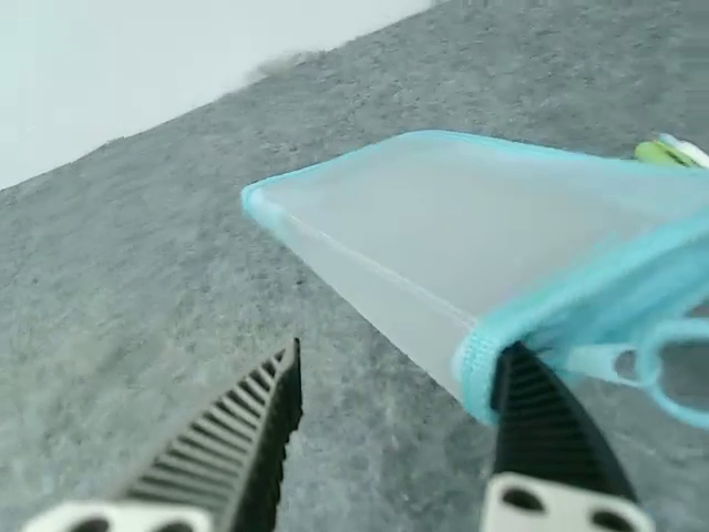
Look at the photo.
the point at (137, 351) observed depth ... 288 millimeters.
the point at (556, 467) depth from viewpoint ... 78 millimeters.
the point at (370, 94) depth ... 382 millimeters.
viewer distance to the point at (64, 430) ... 268 millimeters.
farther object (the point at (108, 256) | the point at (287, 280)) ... The point at (108, 256).
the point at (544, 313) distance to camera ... 124 millimeters.
